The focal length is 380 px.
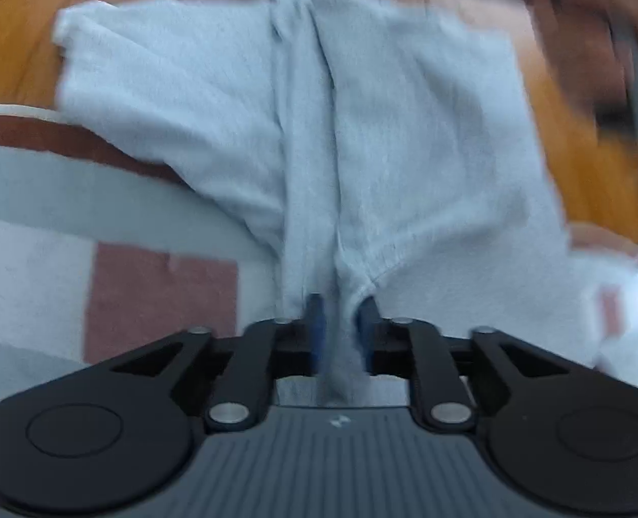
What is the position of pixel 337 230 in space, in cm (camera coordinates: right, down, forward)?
(0.9, -1.3, 17.7)

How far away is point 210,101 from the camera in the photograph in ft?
0.56

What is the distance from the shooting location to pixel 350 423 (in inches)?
2.64

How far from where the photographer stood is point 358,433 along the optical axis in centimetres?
6.4

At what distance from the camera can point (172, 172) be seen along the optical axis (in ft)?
0.53

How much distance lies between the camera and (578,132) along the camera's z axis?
39.8 cm

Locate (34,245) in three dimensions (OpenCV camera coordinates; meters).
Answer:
(-0.119, -0.003, 0.126)

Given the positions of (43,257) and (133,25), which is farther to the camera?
(133,25)

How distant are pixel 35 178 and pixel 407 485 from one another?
177 mm

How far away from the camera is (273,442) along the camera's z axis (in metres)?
0.06

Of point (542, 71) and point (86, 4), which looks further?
point (542, 71)

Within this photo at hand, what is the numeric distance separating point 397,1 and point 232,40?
0.20m

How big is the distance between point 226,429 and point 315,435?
1.7cm

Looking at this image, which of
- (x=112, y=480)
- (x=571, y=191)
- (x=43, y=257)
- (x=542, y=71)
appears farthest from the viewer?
(x=542, y=71)

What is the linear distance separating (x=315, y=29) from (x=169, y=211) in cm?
13.9

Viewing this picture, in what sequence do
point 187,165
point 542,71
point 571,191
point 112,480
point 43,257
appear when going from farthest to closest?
1. point 542,71
2. point 571,191
3. point 187,165
4. point 43,257
5. point 112,480

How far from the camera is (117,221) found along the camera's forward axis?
5.76 inches

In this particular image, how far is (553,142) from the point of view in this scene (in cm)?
34.2

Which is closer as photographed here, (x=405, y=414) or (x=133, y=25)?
(x=405, y=414)

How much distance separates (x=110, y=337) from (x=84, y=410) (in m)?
0.08

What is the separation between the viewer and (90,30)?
0.492 ft

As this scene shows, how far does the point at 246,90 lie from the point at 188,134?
0.155ft

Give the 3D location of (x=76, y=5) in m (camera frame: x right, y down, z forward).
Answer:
(-0.154, -0.151, 0.159)
